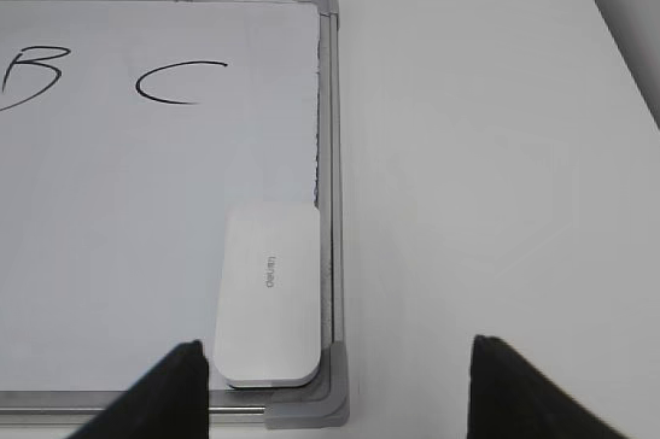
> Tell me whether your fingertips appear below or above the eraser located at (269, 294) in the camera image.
below
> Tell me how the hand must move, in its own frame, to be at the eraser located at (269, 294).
3.8 cm left, 9.7 cm down, 22.0 cm forward
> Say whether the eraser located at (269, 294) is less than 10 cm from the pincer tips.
nope
